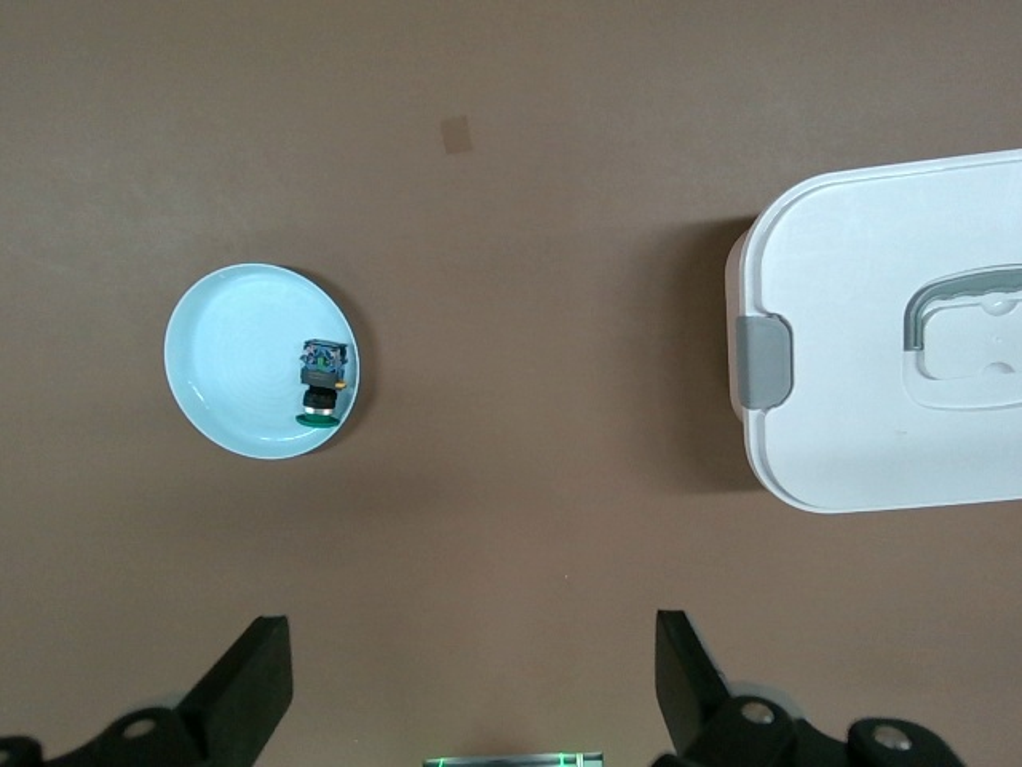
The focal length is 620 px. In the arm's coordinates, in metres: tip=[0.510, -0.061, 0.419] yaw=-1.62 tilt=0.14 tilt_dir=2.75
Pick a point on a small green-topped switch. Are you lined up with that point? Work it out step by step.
Small green-topped switch: pixel (323, 382)
Spot straight below the gripper: (526, 356)
Error right in the image: about -0.184 m
Error up in the image: about -0.017 m
Image right, in the arm's axes = (cos(yaw), sin(yaw)) = (cos(-1.62), sin(-1.62)) = (-0.049, -0.999)
Image up, in the arm's axes = (-sin(yaw), cos(yaw)) = (0.999, -0.049)
Move = error right * image right + error up * image up = -0.184 * (-0.049, -0.999) + (-0.017) * (0.999, -0.049) = (-0.008, 0.185) m
Goal = tip + move = (0.510, -0.061) + (-0.008, 0.185) = (0.502, 0.124) m
Distance to move = sqrt((-0.008)^2 + 0.185^2) = 0.185 m
Lined up (within 0.02 m)? 0.185 >= 0.02, so no
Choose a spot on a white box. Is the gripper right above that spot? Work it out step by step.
White box: pixel (871, 288)
Spot straight below the gripper: (526, 356)
Error right in the image: about 0.234 m
Error up in the image: about 0.069 m
Image right, in the arm's axes = (cos(yaw), sin(yaw)) = (cos(-1.62), sin(-1.62)) = (-0.049, -0.999)
Image up, in the arm's axes = (-sin(yaw), cos(yaw)) = (0.999, -0.049)
Move = error right * image right + error up * image up = 0.234 * (-0.049, -0.999) + 0.069 * (0.999, -0.049) = (0.057, -0.237) m
Goal = tip + move = (0.510, -0.061) + (0.057, -0.237) = (0.567, -0.298) m
Distance to move = sqrt(0.057^2 + (-0.237)^2) = 0.244 m
Lined up (within 0.02 m)? 0.244 >= 0.02, so no
